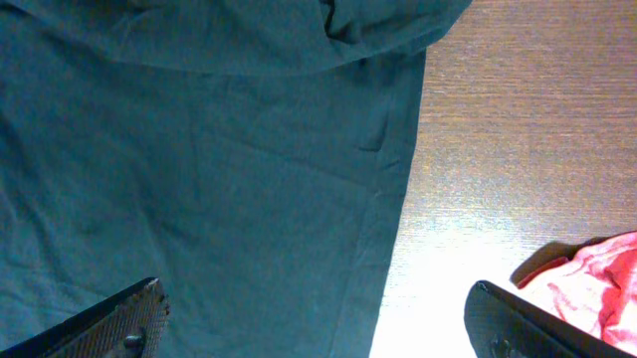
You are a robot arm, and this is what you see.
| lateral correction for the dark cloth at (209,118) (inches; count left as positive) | +4 |
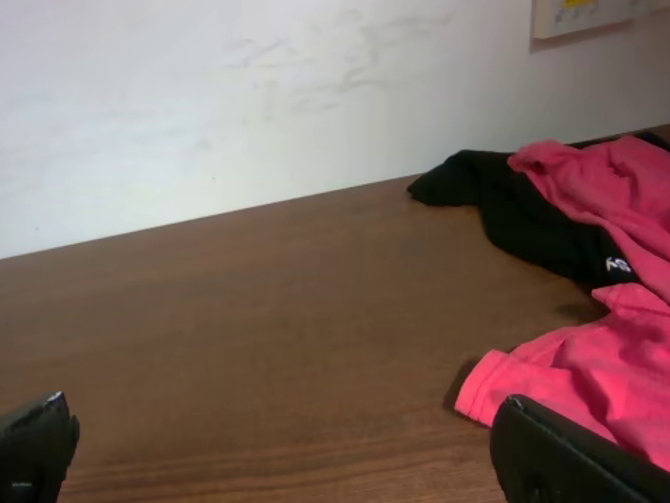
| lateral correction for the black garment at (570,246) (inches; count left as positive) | -9 |
